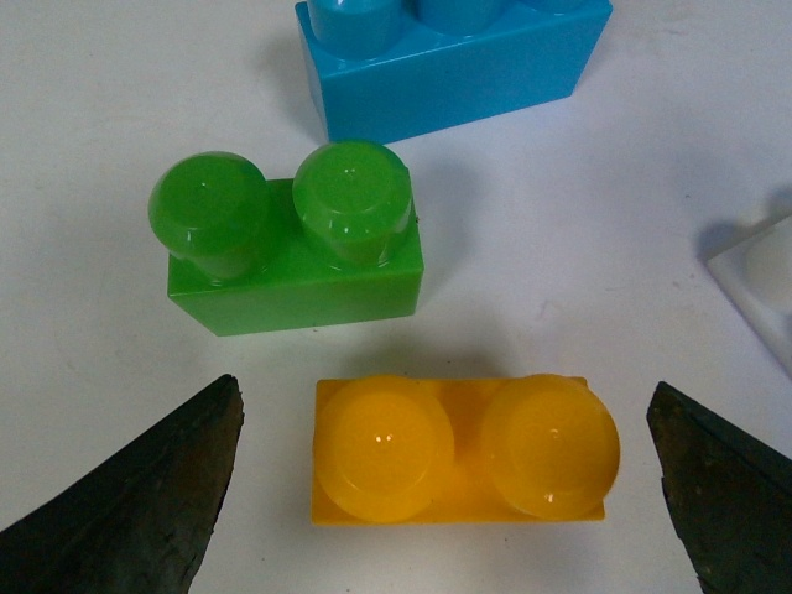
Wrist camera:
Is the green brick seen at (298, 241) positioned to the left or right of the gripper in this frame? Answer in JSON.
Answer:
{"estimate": "left"}
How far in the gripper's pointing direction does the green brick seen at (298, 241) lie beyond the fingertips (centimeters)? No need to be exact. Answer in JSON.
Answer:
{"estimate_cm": 3}
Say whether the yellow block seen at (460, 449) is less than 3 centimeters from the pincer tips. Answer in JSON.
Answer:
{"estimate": true}
